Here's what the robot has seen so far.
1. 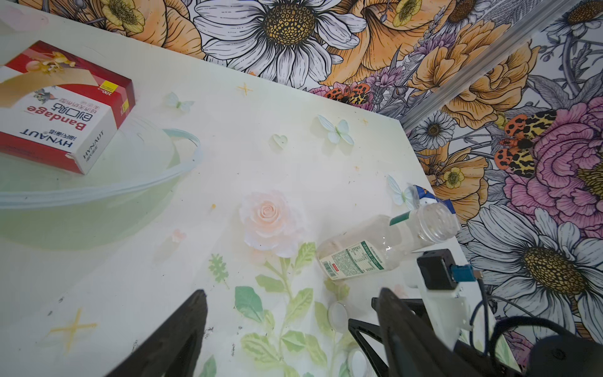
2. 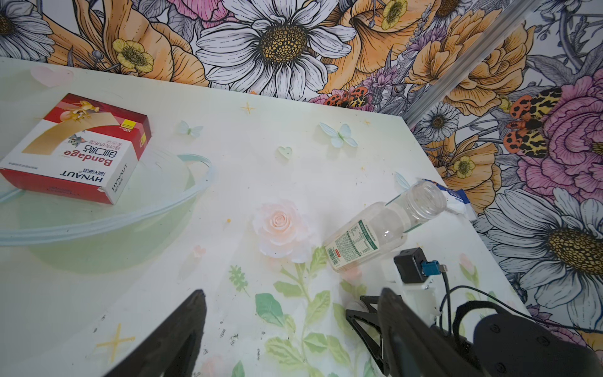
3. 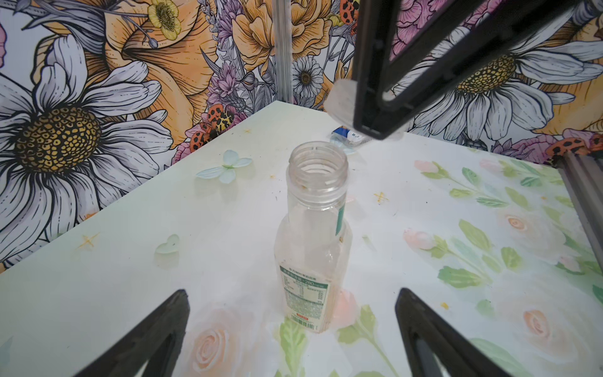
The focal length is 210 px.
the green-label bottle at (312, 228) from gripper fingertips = 0.053 m
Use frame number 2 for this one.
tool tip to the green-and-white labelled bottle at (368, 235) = 0.214 m
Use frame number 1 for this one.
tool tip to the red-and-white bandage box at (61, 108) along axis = 0.192 m
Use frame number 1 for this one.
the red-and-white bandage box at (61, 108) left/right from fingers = 0.270 m left
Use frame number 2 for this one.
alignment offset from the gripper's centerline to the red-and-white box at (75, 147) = 0.285 m left, 0.002 m up
